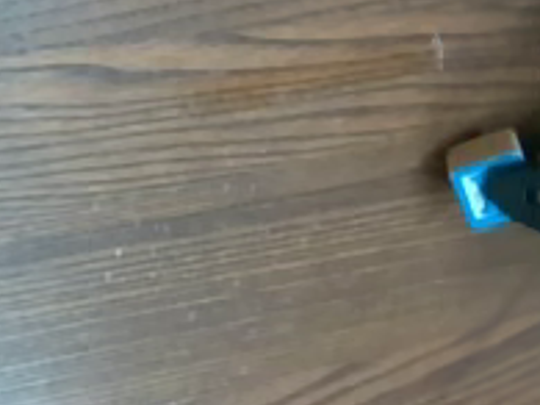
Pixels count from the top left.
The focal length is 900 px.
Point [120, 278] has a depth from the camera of 0.37 meters.
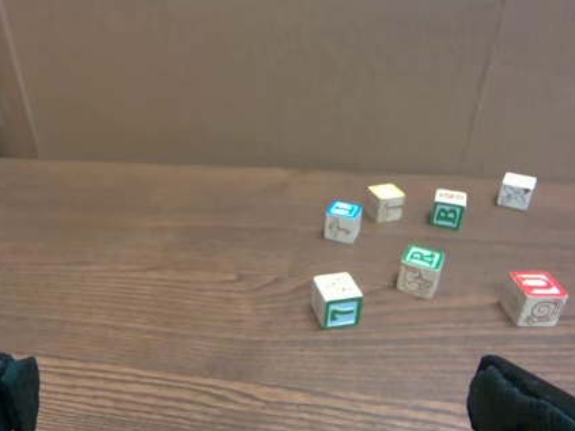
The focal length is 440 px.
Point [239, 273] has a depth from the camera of 0.41 meters.
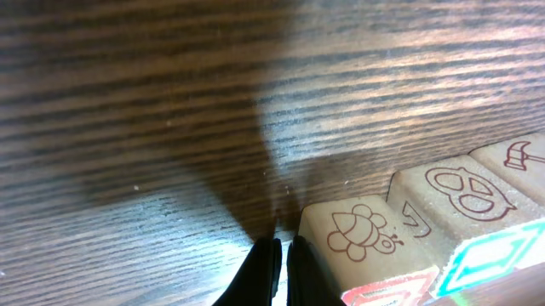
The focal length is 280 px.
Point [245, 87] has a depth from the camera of 0.06 meters.
